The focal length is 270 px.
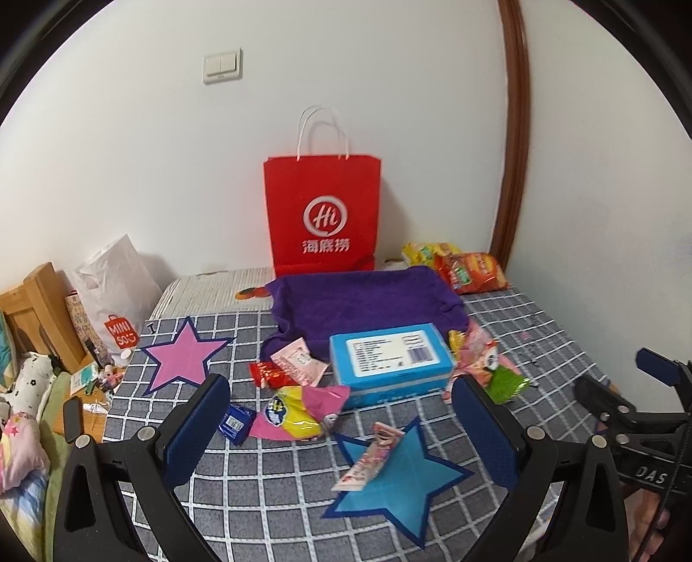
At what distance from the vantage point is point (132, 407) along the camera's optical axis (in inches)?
11.09

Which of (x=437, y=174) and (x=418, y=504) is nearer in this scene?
(x=418, y=504)

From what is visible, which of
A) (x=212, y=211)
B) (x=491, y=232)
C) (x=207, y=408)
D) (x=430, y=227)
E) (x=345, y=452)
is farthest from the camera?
(x=491, y=232)

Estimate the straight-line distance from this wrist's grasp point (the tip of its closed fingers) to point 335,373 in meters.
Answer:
0.211

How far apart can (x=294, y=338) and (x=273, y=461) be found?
0.610ft

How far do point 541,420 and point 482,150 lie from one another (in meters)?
0.697

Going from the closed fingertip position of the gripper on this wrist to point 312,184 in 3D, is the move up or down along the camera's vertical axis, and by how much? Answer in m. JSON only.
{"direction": "up", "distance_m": 0.252}

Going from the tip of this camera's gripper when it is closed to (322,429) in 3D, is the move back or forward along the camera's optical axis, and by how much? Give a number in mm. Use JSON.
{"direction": "forward", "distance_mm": 144}

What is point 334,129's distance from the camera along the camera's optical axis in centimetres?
51.1

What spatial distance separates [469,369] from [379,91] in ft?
1.986

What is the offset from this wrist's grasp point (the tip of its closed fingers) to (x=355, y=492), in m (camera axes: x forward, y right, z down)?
(0.099, 0.015, 0.170)

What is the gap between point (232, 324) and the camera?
1.499 feet

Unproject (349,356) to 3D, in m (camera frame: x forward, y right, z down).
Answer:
(0.332, 0.010, 0.071)

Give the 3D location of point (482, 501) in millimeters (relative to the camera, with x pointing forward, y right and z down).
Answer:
(205, 161, 228)

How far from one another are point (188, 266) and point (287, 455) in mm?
547

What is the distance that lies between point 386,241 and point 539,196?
493 millimetres

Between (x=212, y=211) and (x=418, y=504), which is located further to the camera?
(x=212, y=211)

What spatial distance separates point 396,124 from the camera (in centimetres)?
52.7

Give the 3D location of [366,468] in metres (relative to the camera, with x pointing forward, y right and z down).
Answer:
(0.228, 0.025, 0.168)

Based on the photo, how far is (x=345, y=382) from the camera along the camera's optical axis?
302mm

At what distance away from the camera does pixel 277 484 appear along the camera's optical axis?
23.2cm

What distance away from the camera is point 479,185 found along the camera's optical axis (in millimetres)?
657

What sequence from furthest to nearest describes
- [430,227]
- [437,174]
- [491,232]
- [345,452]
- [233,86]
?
[491,232], [430,227], [437,174], [233,86], [345,452]

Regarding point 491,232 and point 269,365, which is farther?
point 491,232

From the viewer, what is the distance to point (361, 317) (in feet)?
1.585

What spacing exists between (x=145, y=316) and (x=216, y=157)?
404mm

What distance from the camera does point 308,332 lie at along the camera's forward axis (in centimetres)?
44.6
